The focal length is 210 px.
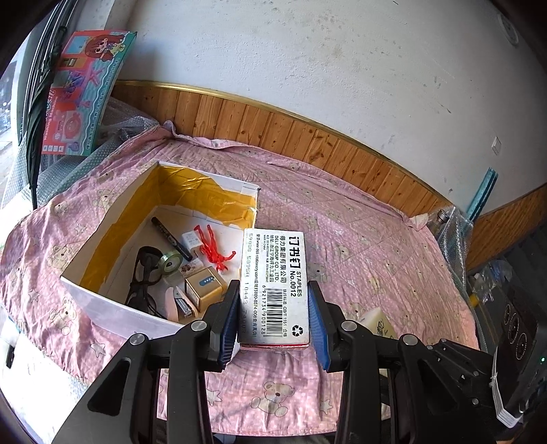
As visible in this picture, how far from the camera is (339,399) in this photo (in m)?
0.249

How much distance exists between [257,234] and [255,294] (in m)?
0.037

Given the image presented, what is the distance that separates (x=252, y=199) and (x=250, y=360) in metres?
0.301

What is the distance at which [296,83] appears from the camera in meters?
0.608

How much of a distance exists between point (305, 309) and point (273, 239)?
1.77 inches

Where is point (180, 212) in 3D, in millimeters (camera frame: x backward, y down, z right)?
(-444, -43, -212)

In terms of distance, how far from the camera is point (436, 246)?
783 mm

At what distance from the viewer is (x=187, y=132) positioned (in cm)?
72.2

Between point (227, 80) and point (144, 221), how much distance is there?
0.581 meters

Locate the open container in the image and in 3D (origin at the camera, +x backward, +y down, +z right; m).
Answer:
(113, 309), at (-0.161, 0.081, -0.167)

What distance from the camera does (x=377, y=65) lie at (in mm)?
519

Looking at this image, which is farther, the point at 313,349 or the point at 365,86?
the point at 365,86

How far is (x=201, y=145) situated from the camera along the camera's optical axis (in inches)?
28.33

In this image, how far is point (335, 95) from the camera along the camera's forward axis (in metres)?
0.624

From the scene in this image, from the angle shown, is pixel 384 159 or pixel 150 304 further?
pixel 384 159

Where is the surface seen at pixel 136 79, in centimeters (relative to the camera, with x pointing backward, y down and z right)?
(-55.2, -62.9, -56.6)

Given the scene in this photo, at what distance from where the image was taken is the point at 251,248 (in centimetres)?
12.0

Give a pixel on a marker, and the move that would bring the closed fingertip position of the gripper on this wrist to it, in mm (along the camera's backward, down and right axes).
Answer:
(169, 237), offset (-244, -23, -202)

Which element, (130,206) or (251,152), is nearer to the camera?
(130,206)
